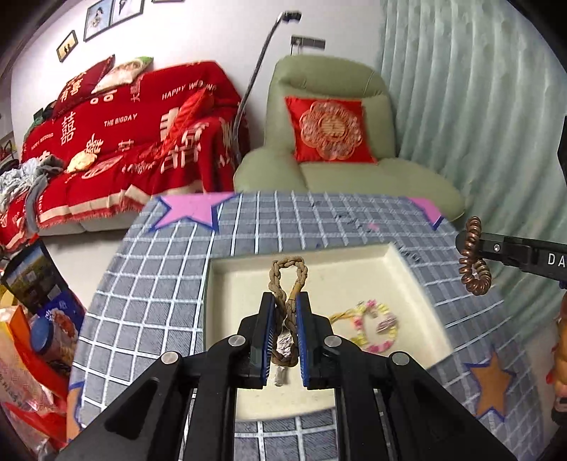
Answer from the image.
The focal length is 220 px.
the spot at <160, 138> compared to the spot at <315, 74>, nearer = the spot at <315, 74>
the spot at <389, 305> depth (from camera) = 28 cm
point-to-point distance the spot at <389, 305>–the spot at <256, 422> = 23 cm
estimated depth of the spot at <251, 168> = 71 cm
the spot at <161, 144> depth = 101 cm
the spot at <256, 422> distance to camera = 17 cm
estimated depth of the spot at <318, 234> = 39 cm
